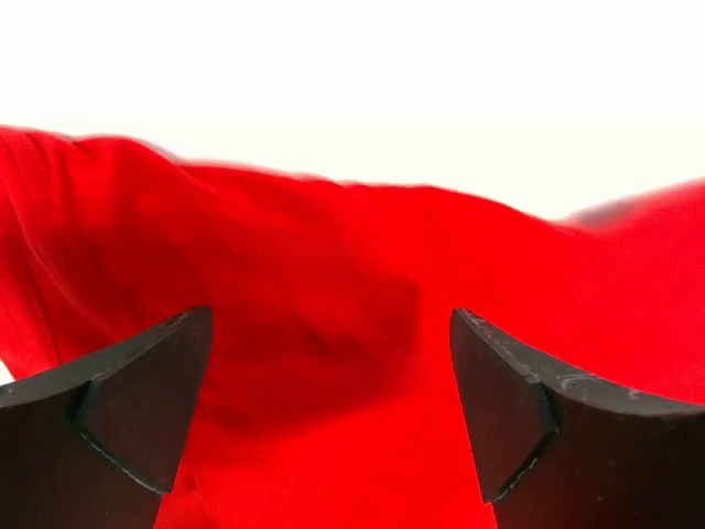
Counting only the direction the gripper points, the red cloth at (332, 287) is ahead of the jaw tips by 1.9cm.
